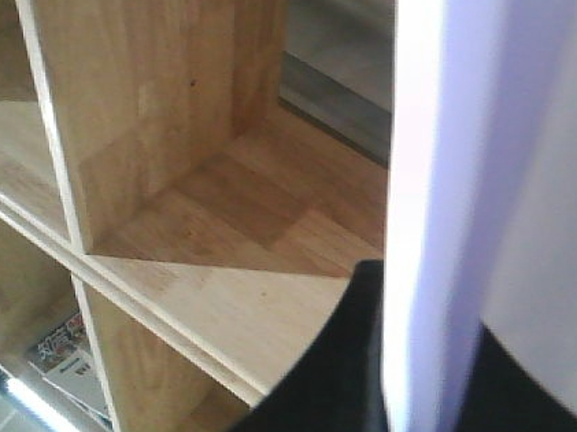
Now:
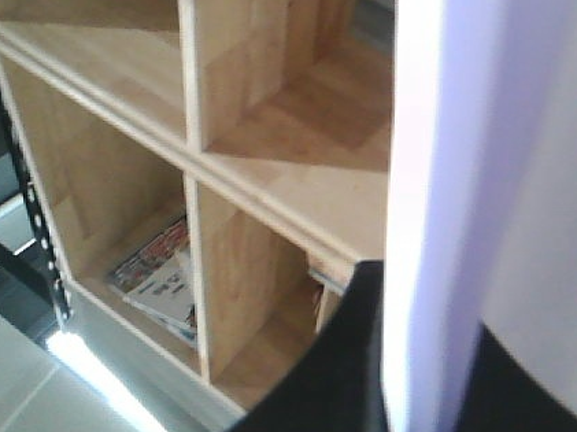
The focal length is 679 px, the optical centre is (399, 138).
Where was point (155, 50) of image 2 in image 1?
hidden
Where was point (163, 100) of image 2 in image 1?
[50, 187]
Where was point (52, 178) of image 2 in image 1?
out of view
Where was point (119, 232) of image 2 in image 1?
[44, 301]
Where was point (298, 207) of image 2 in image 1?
[193, 322]
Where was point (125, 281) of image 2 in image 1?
[47, 358]
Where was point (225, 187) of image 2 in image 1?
[113, 294]
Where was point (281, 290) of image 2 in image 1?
hidden
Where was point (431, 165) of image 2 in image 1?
moved
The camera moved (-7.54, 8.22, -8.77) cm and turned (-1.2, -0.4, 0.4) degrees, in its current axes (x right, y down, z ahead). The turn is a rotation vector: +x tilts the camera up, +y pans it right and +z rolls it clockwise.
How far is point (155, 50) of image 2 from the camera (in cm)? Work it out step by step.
Match in image 1: hidden, so can't triangulate
Depth ~ 83.8 cm
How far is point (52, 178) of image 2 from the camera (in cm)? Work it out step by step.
Match in image 1: out of view, so can't triangulate
Depth ~ 105.0 cm
